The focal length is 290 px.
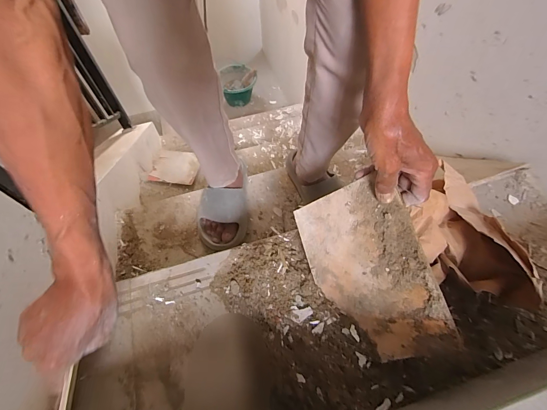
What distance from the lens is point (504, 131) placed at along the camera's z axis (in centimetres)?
55.7

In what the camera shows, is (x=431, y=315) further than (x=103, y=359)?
No

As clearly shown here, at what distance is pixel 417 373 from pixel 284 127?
1.133 metres

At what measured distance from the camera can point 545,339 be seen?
39.1 centimetres

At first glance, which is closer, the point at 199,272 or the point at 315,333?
the point at 315,333

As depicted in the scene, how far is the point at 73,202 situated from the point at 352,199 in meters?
0.322

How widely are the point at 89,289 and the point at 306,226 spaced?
0.286 m

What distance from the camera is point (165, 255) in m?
0.678

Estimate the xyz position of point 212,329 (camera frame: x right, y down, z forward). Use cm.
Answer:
(-9.0, 18.5, 42.9)

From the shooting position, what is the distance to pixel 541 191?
50.8 centimetres

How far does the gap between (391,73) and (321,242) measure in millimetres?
237

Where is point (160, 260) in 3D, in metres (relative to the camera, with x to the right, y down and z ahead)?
(-0.263, 0.129, 0.673)

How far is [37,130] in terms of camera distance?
22.7cm

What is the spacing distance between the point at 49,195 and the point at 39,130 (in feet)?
0.182

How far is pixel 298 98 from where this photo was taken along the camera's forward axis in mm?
1845

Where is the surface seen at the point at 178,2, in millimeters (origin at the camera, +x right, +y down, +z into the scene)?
(-110, -236, 337)

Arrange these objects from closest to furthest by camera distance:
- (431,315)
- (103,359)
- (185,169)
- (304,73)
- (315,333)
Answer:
(431,315) < (315,333) < (103,359) < (185,169) < (304,73)

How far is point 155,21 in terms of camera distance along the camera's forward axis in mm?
326

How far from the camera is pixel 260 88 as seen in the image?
6.391 feet

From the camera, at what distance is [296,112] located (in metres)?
1.601

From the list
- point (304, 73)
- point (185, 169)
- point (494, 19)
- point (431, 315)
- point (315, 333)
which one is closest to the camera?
point (431, 315)

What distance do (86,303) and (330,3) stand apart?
41.5 cm

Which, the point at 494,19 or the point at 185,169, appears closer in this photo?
the point at 494,19
